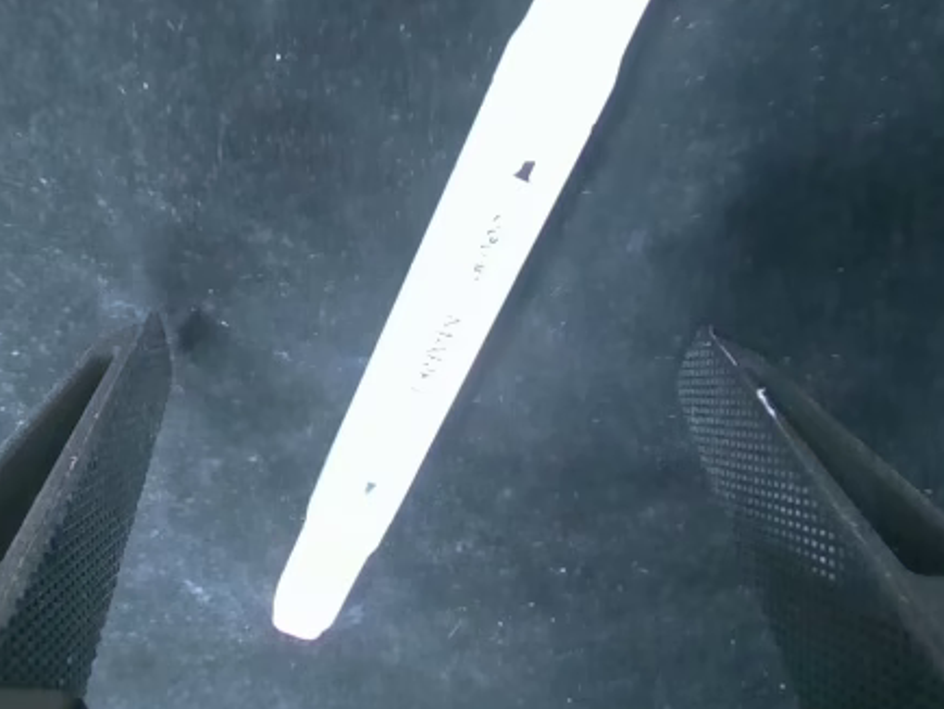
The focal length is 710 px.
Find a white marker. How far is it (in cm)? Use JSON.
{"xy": [562, 57], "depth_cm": 9.6}
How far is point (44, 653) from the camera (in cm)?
8.1
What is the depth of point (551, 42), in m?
0.096
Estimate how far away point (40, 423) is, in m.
0.100
